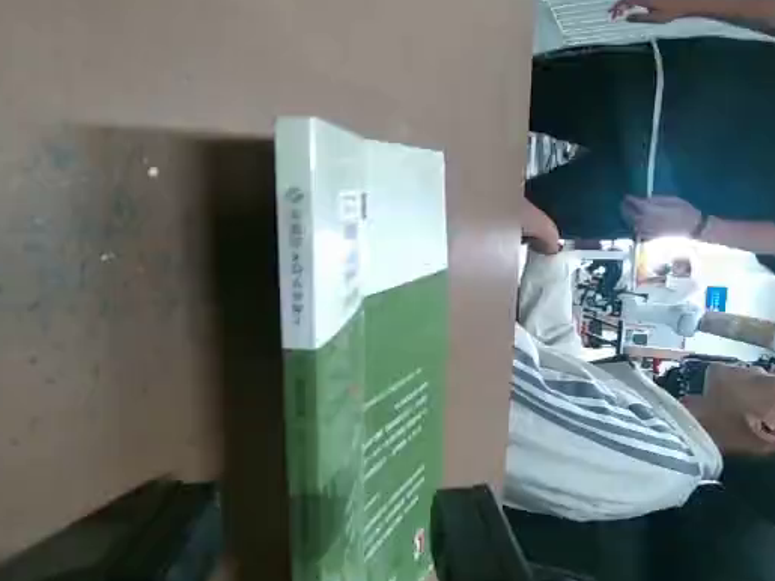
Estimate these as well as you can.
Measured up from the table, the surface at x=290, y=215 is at 3 centimeters.
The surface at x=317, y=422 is 4 centimeters above the table.
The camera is 12 centimeters above the table.
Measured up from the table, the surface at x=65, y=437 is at 0 centimeters.
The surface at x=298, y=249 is 4 centimeters above the table.
